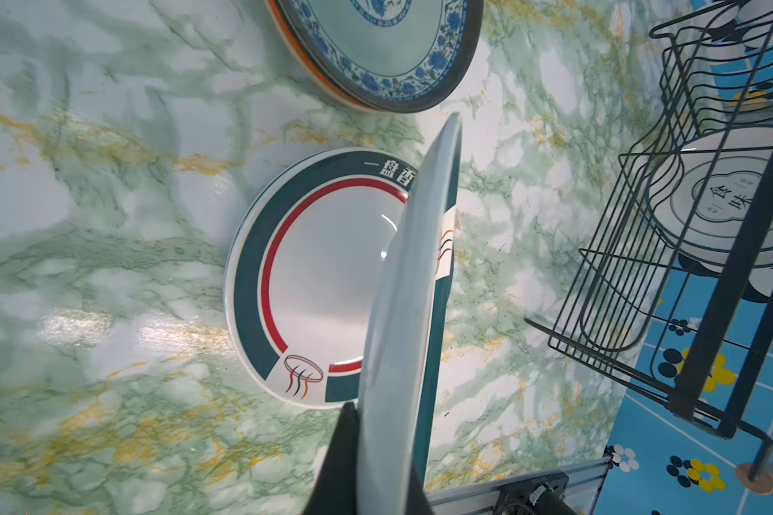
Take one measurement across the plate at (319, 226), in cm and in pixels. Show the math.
True span ≈ 16.0 cm
Edges: (274, 396), (339, 149)
Span in pixels = sqrt((339 - 274)^2 + (396 - 149)^2) = 255 px
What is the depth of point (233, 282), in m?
0.18
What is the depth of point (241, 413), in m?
0.22
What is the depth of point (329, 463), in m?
0.07
